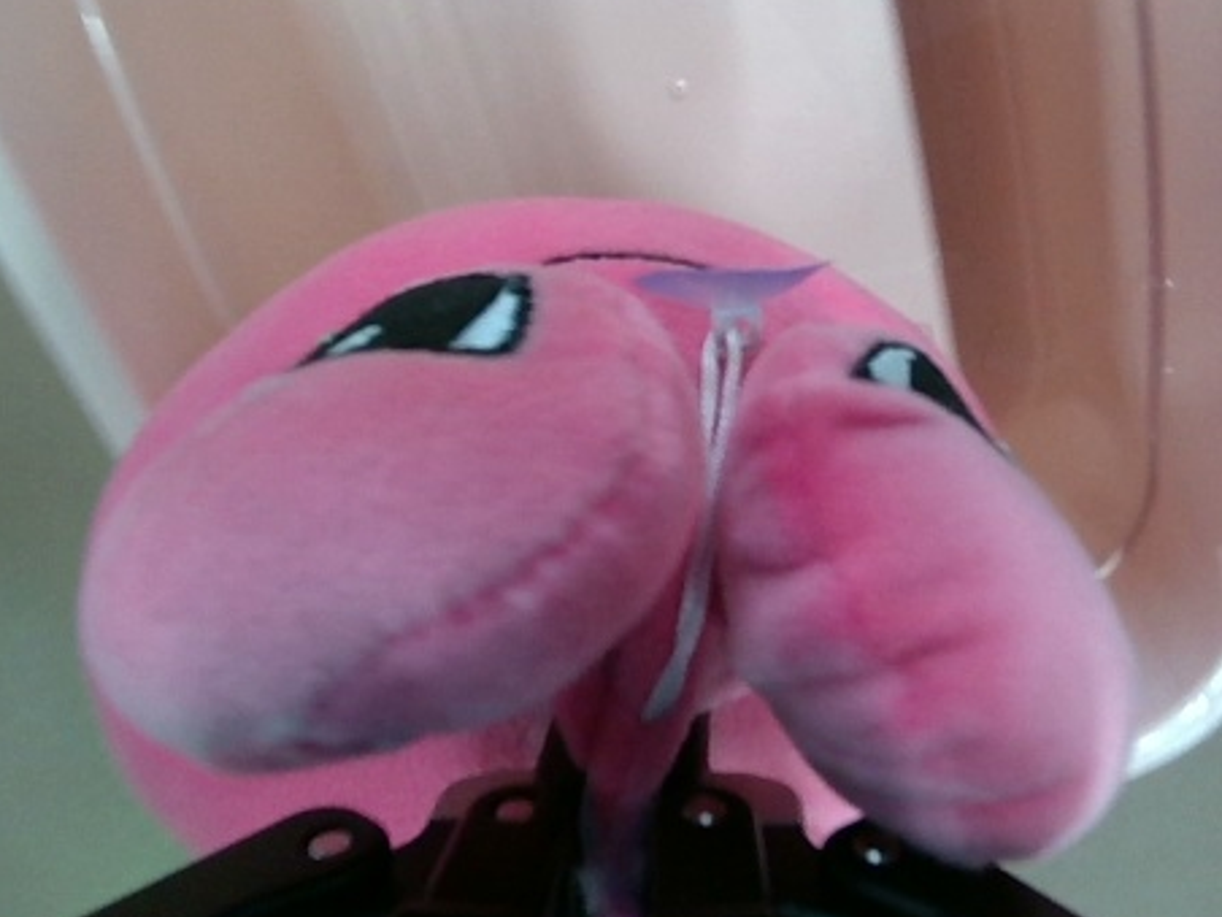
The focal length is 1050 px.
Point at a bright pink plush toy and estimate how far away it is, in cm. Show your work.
Position in the image: (606, 472)
Edges: (97, 516), (1070, 537)
Size in the image = sqrt((1070 - 97)**2 + (537 - 516)**2) = 973 px
Physical size ~ 9.7 cm
Depth = focal length * physical size / size in the image = 1050 * 9.7 / 973 = 10.5 cm
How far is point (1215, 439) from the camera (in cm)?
24.1
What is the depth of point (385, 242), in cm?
20.6
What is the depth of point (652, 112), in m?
0.32
